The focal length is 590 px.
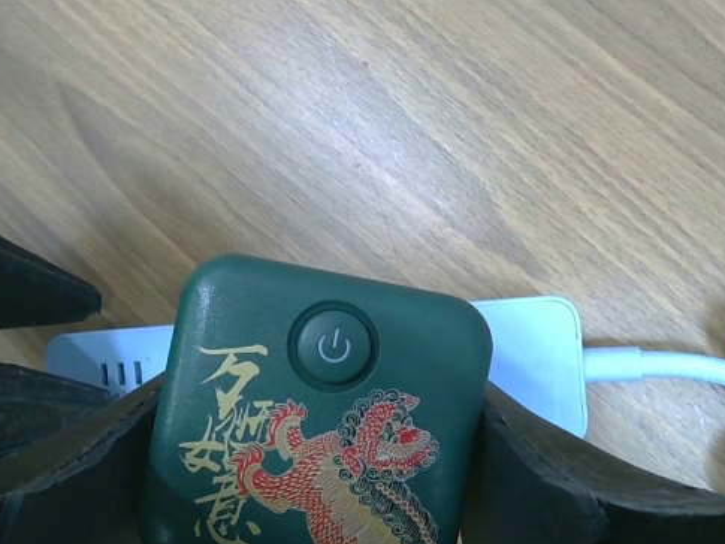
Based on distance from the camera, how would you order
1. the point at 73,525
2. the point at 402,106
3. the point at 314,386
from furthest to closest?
the point at 402,106 > the point at 314,386 > the point at 73,525

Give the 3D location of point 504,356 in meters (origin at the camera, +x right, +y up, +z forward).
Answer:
(0.040, -0.024, 0.170)

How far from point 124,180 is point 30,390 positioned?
9.5 cm

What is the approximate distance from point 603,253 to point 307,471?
133 mm

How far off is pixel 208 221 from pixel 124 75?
2.62 inches

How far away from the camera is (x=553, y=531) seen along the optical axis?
2.86 inches

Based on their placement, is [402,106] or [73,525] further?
[402,106]

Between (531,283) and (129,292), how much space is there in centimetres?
14.6

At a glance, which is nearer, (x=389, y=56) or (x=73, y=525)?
(x=73, y=525)

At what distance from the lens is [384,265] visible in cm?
20.4

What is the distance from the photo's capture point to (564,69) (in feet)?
0.643

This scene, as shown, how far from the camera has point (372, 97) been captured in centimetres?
20.7

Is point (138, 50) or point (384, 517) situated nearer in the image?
point (384, 517)

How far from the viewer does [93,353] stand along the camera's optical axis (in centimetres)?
19.5

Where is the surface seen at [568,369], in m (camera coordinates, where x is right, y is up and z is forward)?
(0.058, -0.028, 0.167)

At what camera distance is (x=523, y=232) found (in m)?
0.196

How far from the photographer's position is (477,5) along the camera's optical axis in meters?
0.202

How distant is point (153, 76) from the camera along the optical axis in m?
0.222

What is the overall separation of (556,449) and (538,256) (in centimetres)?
11.3

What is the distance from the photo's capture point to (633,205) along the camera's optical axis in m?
0.191

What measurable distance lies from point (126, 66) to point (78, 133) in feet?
0.105

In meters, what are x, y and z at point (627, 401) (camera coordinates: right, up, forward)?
(0.084, -0.041, 0.189)

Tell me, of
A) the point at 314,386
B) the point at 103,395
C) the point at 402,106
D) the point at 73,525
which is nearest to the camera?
the point at 73,525
